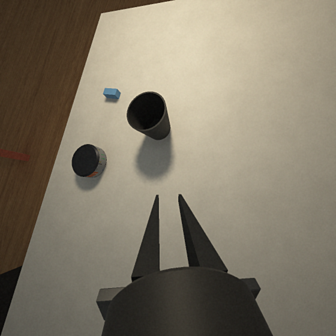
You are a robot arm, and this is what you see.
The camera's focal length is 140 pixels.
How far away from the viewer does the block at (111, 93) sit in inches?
15.1
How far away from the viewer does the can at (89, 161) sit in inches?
13.6
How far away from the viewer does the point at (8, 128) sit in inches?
63.2
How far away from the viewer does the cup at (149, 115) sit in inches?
13.1
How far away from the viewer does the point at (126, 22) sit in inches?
17.2
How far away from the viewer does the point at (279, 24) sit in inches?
12.2
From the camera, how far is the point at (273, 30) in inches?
12.3
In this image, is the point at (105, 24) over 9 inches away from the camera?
yes
